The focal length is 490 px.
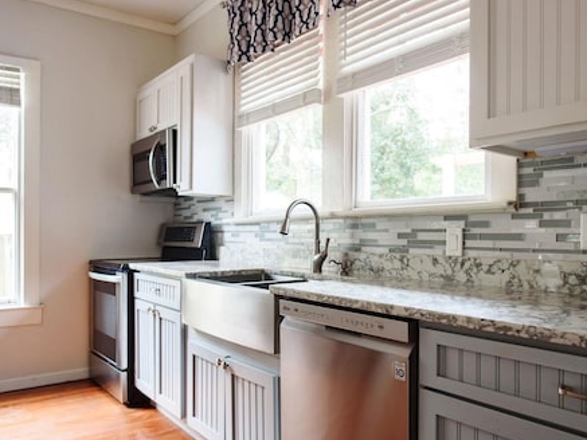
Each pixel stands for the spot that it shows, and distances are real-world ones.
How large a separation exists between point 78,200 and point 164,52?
139 centimetres

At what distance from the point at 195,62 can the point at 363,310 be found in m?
2.28

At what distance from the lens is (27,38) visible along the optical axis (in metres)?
3.50

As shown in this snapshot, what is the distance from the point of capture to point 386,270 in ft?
7.18

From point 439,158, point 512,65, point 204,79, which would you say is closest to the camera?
point 512,65

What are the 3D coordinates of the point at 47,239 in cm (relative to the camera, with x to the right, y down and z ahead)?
(-175, 14, 353)

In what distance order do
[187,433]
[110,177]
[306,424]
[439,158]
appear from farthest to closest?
[110,177], [187,433], [439,158], [306,424]

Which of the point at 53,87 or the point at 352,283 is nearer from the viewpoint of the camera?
the point at 352,283

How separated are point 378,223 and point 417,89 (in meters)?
0.63

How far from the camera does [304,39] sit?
2738 mm

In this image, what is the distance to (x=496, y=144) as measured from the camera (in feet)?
4.90

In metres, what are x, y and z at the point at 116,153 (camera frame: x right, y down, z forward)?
(-1.37, -0.51, 3.83)

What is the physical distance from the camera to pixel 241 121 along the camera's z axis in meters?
3.25

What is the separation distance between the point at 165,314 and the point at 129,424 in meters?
0.70

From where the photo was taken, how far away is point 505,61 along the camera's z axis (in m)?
1.44

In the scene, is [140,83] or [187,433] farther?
[140,83]

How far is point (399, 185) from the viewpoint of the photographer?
2296 millimetres

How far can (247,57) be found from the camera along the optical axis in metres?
3.03

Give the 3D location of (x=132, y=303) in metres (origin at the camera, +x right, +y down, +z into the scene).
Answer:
(-1.02, 0.53, 3.12)

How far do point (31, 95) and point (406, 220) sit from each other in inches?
111

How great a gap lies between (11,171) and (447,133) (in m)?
2.95

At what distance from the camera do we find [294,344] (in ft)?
5.64
